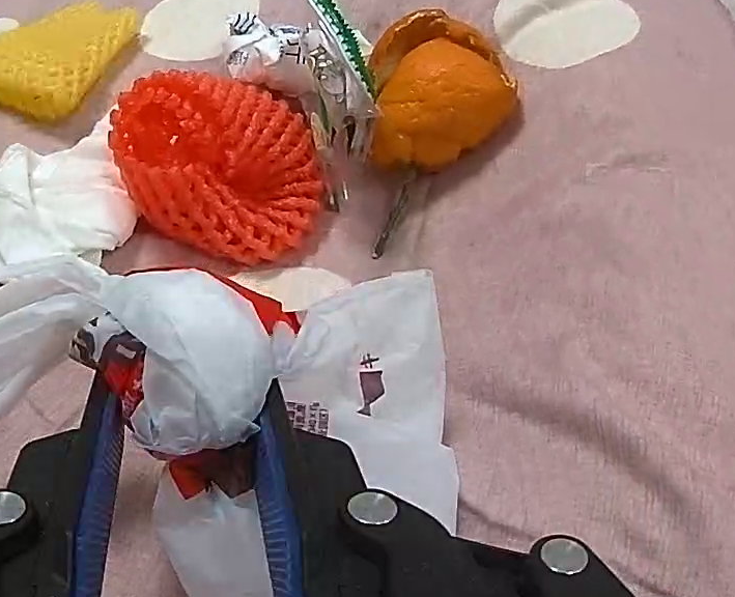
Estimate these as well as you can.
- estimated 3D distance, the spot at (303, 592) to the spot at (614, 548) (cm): 9
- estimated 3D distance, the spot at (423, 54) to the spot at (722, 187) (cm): 12
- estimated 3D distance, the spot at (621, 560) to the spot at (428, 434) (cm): 6
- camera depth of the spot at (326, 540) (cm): 8
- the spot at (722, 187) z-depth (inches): 8
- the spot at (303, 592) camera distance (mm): 72
